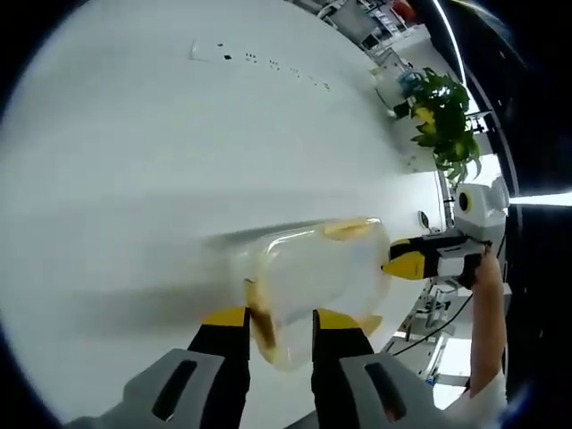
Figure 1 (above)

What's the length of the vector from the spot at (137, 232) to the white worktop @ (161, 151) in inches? It comes to 2.8 in.
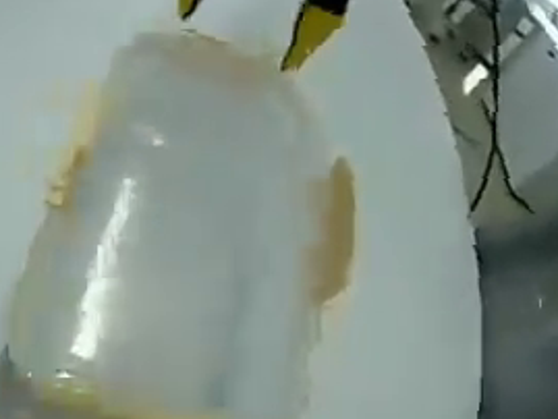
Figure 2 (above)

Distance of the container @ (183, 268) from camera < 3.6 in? no
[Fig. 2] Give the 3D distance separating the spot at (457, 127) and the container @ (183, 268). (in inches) Roughly 95.7 in in a straight line.
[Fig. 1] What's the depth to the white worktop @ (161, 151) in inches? About 5.2 in.
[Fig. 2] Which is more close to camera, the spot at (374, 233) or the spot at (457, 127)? The spot at (374, 233) is closer to the camera.
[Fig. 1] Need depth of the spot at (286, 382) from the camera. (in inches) Close to 6.9 in.
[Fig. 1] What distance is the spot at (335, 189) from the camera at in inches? I'd say 9.9 in.
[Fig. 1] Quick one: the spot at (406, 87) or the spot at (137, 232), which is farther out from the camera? The spot at (406, 87) is further.
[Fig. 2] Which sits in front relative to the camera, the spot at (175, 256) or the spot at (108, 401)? The spot at (108, 401) sits closer.
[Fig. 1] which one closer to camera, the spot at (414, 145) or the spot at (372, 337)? The spot at (372, 337) is the nearer one.
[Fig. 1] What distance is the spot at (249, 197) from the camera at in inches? It's 7.0 in away.
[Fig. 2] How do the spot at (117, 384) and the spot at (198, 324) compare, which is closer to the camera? That's the spot at (117, 384).
